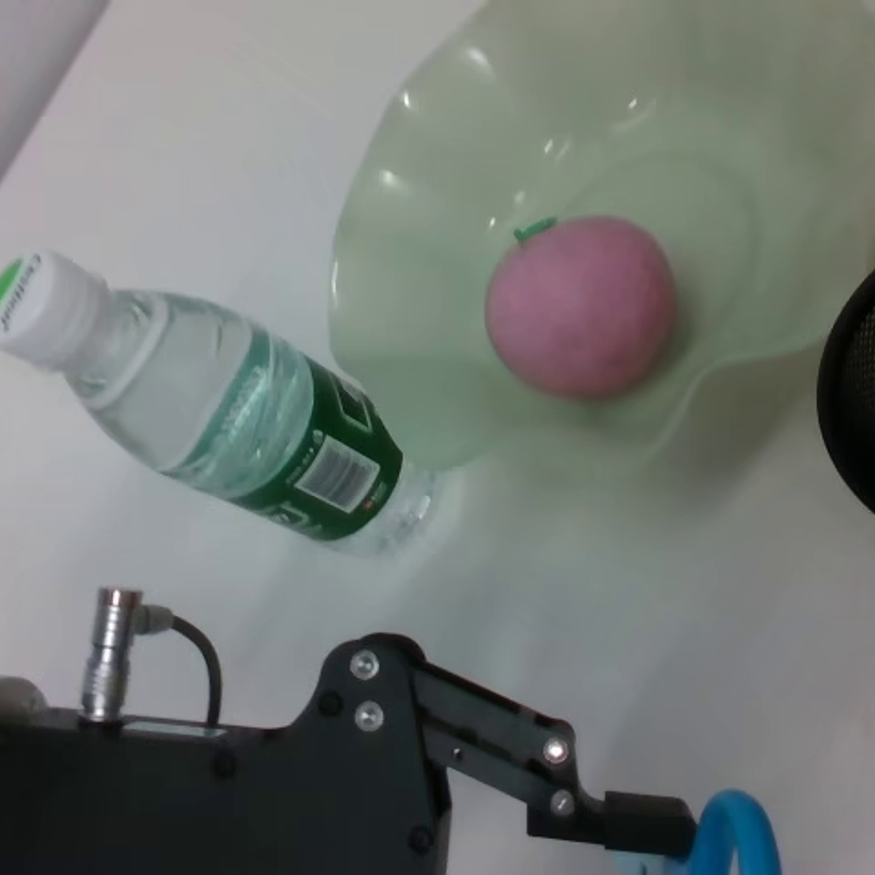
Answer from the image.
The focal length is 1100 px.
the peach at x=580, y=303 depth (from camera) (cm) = 36.1
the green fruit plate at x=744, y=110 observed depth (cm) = 40.8
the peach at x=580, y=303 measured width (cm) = 6.5
